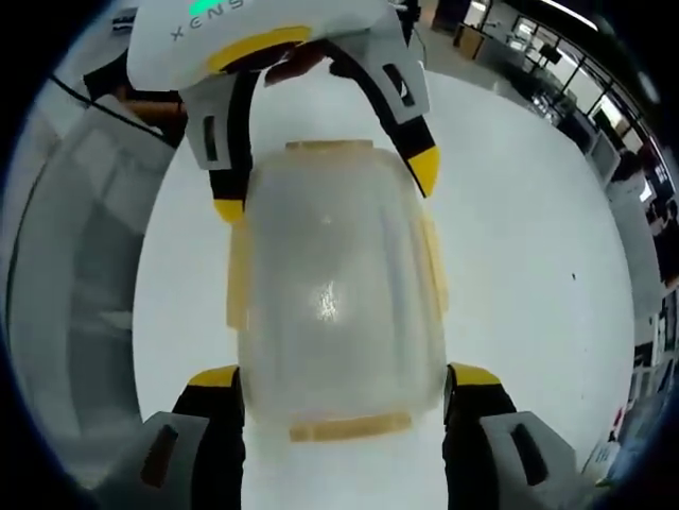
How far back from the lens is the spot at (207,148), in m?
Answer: Somewhere near 0.099 m.
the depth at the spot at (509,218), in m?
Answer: Roughly 0.223 m from the viewpoint.
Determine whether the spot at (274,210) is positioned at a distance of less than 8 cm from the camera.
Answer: no
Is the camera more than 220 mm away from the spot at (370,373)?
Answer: no
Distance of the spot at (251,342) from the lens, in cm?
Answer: Approximately 14.0 cm.
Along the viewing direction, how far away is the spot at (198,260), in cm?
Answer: Roughly 18.1 cm from the viewpoint.
